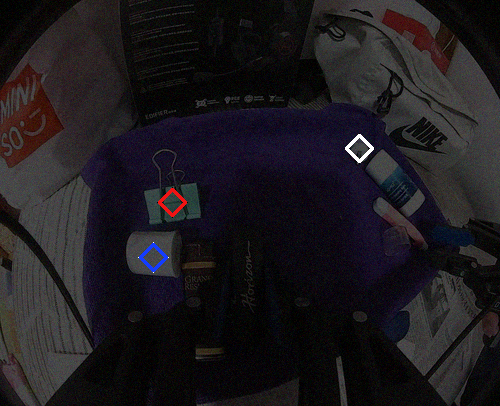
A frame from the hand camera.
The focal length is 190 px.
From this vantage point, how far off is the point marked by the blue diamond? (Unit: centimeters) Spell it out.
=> Ten centimetres
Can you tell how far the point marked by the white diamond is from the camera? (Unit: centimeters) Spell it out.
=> Eighteen centimetres
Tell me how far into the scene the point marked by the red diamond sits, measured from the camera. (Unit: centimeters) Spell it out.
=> Thirteen centimetres
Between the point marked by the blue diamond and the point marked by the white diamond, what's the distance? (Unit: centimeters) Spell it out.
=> Twenty-three centimetres
